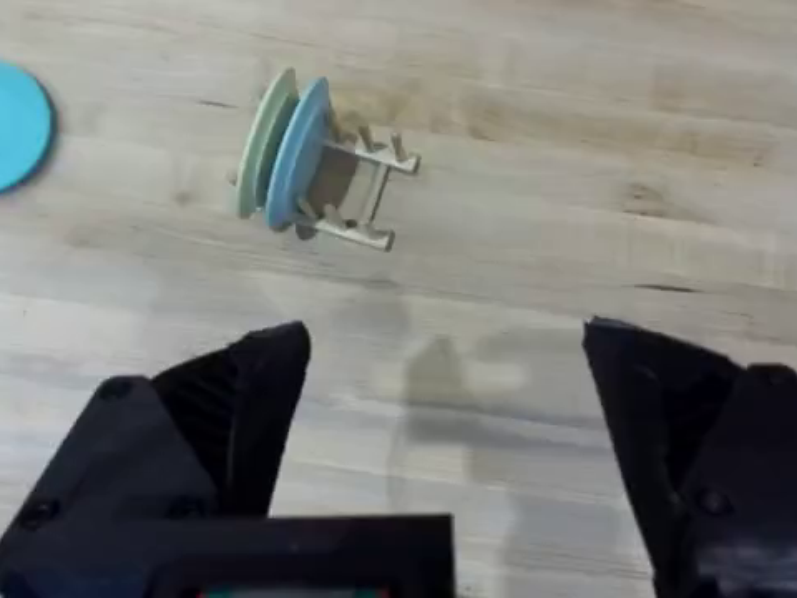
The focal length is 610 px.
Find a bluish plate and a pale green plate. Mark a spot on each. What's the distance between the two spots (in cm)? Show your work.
Bluish plate: pixel (296, 165), depth ≈ 40.7 cm
Pale green plate: pixel (278, 105), depth ≈ 40.2 cm
Offset in the image plane ≈ 4.0 cm
Depth offset = 40.7 − 40.2 = 0.5 cm
Total distance = √(offset in the image plane² + depth offset²) = √(4.0² + 0.5²) = 4.0 cm
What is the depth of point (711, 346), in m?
0.494
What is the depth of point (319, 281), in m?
0.497
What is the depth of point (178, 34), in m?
0.519
